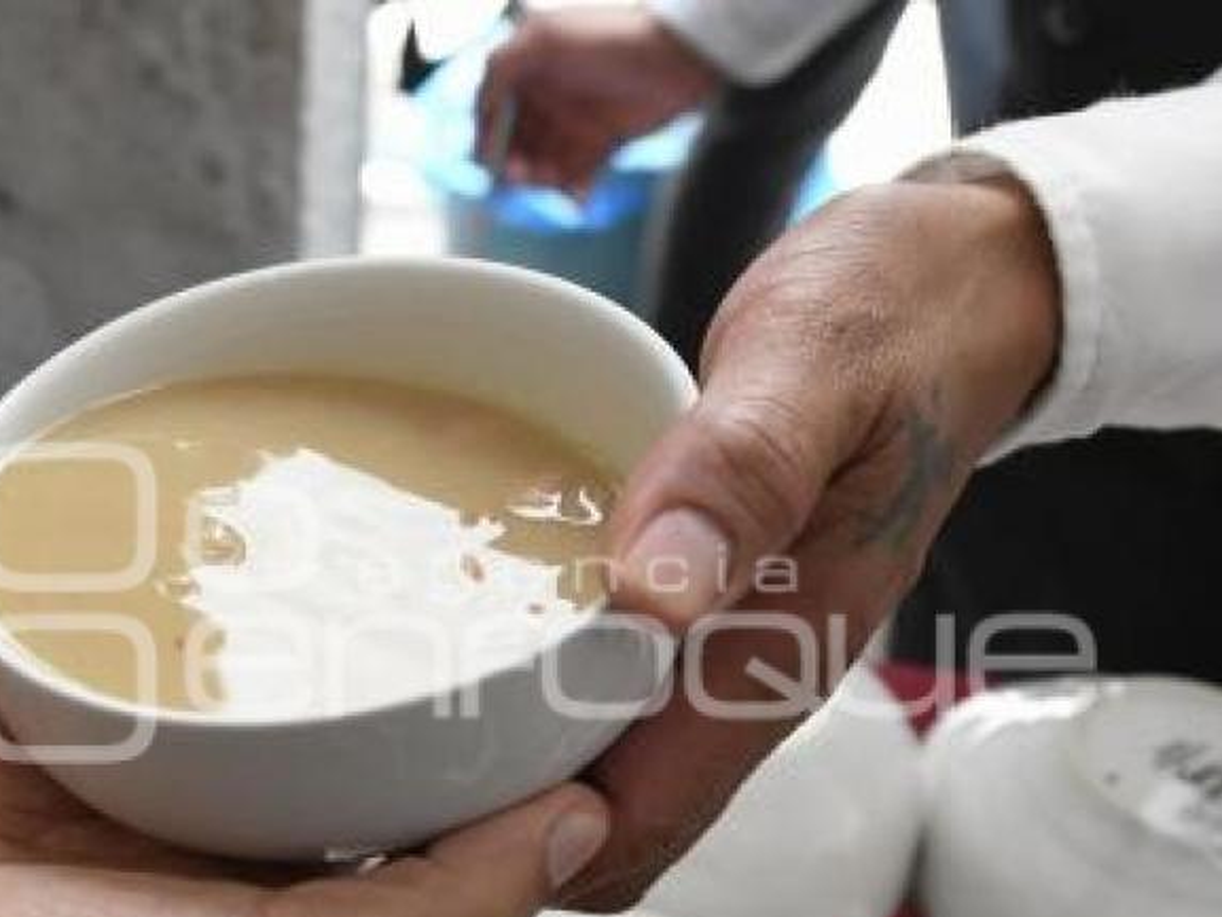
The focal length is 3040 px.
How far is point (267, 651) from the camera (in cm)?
56.8
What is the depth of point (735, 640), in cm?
66.3
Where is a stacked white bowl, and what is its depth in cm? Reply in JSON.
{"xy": [1127, 848], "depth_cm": 77.5}
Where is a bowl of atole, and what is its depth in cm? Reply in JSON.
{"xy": [316, 551], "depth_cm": 58.5}
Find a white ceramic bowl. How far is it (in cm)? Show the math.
Location: (386, 742)
Edges: (119, 818), (570, 284)
Size in the image = √((570 − 119)² + (818 − 284)²) = 699 px
Actual size ≈ 13.2 cm
Distance = focal length × actual size ÷ size in the image = 3040 × 13.2 ÷ 699 = 57.4 cm
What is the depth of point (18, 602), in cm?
57.9
